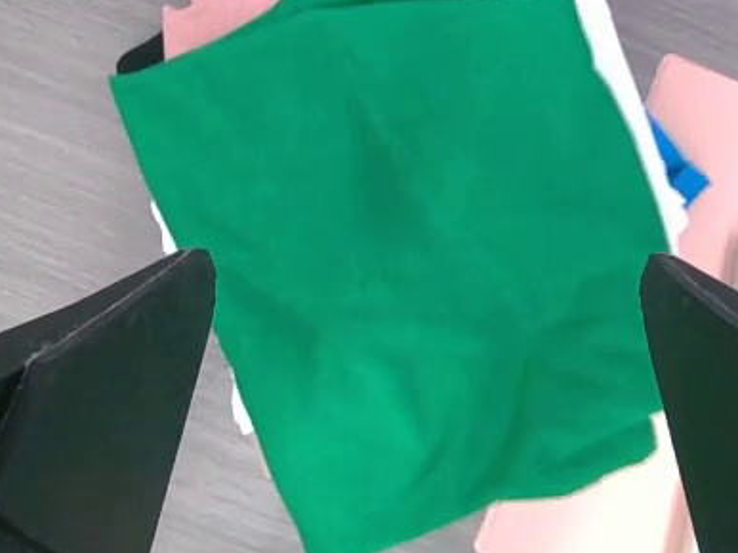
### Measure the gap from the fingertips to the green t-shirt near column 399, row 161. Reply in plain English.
The green t-shirt near column 399, row 161 sits 163 mm from the gripper's fingertips.

